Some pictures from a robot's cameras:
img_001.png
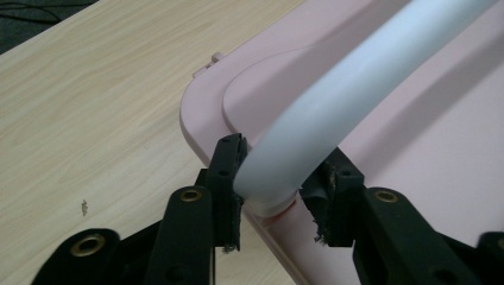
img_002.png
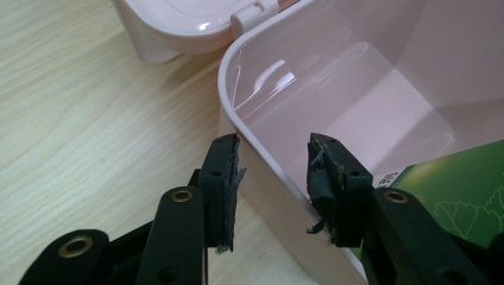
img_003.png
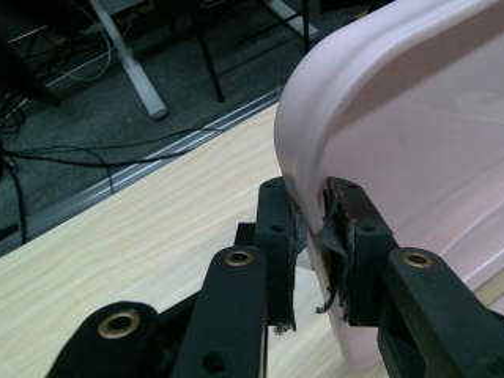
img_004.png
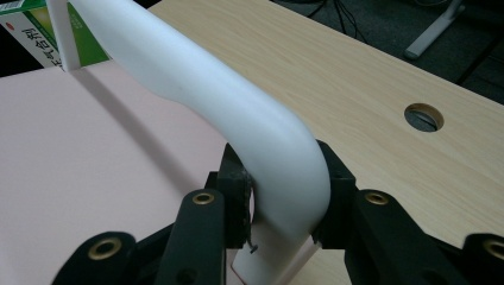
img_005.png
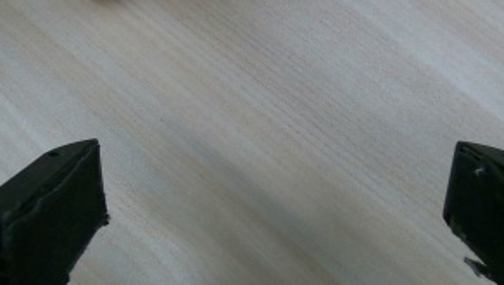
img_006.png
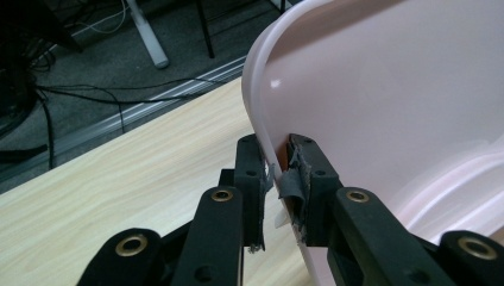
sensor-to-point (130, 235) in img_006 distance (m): 0.060
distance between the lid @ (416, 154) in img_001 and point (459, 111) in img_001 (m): 0.032
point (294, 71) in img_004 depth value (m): 0.413
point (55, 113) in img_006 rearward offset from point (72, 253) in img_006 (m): 0.910
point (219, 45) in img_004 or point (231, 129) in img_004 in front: point (231, 129) in img_004
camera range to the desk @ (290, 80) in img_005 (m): 0.139
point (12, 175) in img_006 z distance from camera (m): 1.059
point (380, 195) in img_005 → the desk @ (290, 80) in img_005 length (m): 0.052
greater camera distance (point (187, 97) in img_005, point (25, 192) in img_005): point (187, 97) in img_005
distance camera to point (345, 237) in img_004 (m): 0.079
